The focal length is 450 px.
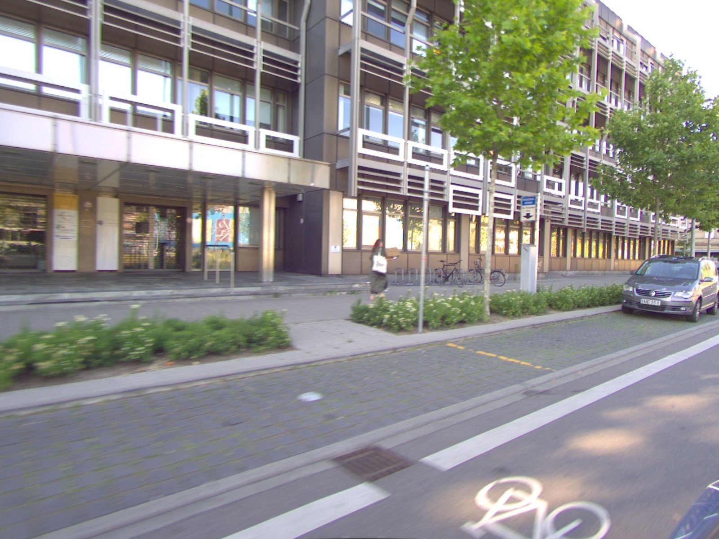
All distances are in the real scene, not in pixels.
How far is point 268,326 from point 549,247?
75.4 ft

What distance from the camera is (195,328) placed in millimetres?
5909

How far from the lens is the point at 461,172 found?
62.4 ft

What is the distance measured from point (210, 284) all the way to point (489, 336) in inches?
269

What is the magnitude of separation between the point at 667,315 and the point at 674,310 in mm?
663

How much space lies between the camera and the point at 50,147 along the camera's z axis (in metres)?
8.44

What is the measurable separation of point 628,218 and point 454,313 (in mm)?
33321

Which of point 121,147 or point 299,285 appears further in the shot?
point 299,285

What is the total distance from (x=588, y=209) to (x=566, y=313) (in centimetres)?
2365

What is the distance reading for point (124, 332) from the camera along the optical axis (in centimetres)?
538

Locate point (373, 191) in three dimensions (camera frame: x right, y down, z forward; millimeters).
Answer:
(540, -2939, 17321)

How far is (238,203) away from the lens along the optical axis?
17.3 metres

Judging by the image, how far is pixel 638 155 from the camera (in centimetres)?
1779

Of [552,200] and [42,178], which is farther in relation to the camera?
[552,200]

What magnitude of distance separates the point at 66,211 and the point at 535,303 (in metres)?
13.9

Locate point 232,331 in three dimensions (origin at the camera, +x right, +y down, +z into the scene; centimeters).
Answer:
(-173, 82, 613)

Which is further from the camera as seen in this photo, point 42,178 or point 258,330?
point 42,178

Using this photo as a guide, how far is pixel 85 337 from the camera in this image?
5007 mm

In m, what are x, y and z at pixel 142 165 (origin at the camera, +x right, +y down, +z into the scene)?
(-4.73, -2.20, 9.77)

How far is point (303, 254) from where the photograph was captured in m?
17.1

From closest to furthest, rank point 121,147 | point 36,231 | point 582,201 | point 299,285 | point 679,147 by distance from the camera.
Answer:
point 121,147 → point 299,285 → point 36,231 → point 679,147 → point 582,201

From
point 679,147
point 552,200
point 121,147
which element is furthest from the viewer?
point 552,200

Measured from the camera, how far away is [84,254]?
14143 mm
